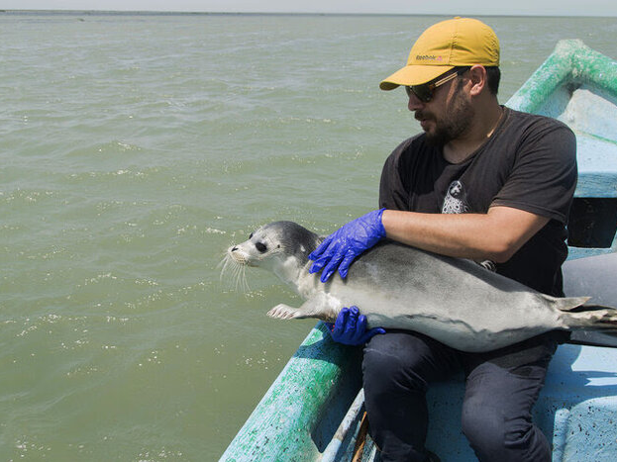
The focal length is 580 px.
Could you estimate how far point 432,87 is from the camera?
2.55 meters

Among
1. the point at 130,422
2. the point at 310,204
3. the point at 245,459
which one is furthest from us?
the point at 310,204

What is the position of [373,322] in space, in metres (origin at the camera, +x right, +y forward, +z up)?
(0.29, 2.61, -0.41)

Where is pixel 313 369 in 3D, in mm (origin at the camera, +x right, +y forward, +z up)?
(22, 2586, -616)

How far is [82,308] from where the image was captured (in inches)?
210

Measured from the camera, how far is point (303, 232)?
298 centimetres

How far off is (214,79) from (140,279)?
1297 cm

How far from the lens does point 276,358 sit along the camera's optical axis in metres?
4.81

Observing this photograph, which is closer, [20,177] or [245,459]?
[245,459]

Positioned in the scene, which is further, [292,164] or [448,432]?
[292,164]

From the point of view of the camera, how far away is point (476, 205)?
102 inches

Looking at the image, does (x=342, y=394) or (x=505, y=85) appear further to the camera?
(x=505, y=85)

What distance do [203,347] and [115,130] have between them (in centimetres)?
762

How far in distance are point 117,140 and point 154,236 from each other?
4.26m

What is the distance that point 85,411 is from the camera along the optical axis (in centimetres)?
414

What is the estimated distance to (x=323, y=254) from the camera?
9.01 feet

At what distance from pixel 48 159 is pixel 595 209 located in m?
8.12

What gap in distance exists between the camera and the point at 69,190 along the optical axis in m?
8.11

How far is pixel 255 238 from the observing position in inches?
118

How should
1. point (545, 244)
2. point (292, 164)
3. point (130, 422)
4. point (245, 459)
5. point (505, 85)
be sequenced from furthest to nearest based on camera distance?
point (505, 85) → point (292, 164) → point (130, 422) → point (545, 244) → point (245, 459)

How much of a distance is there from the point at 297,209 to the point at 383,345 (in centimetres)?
522

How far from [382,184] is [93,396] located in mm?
2793

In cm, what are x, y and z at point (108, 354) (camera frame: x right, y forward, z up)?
(-162, 471, -100)
